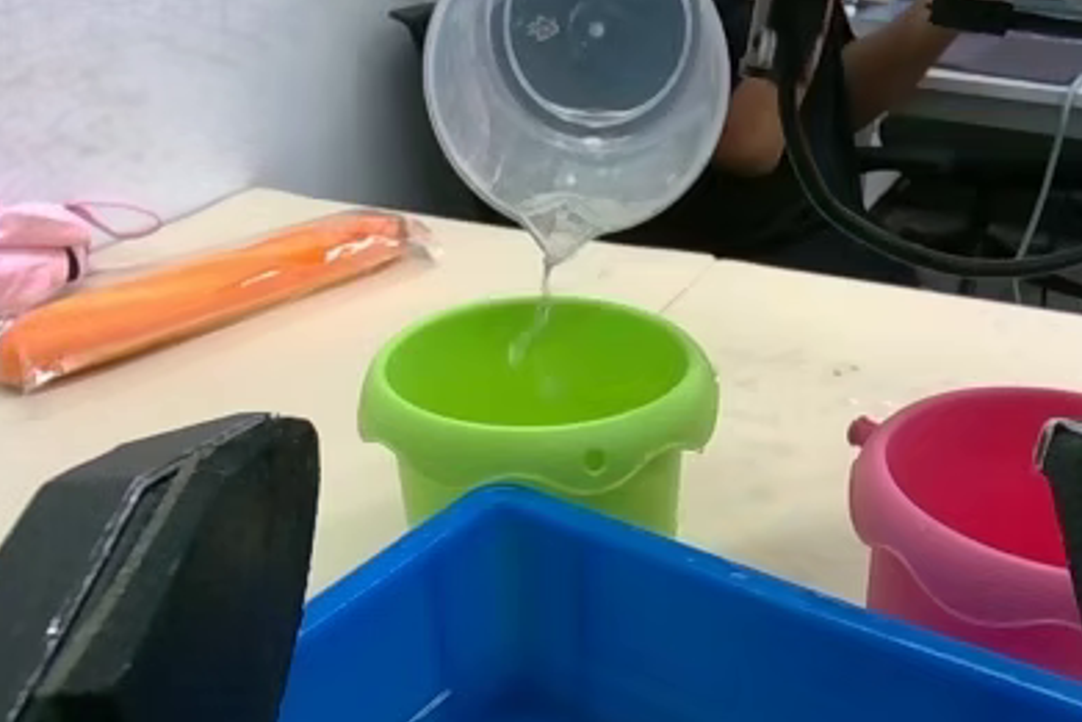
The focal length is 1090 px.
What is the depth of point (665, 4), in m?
0.317
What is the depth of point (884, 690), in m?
0.254
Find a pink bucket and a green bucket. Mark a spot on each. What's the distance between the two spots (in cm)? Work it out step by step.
Pink bucket: at (1000, 571), depth: about 26.0 cm
Green bucket: at (576, 446), depth: about 31.4 cm
Gap in the image plane: about 10.9 cm
Depth gap = 31.4 - 26.0 = 5.4 cm
Straight-line distance = sqrt(gap in the image plane^2 + depth gap^2) = sqrt(10.9^2 + 5.4^2) = 12.2 cm
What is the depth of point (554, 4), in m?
0.329
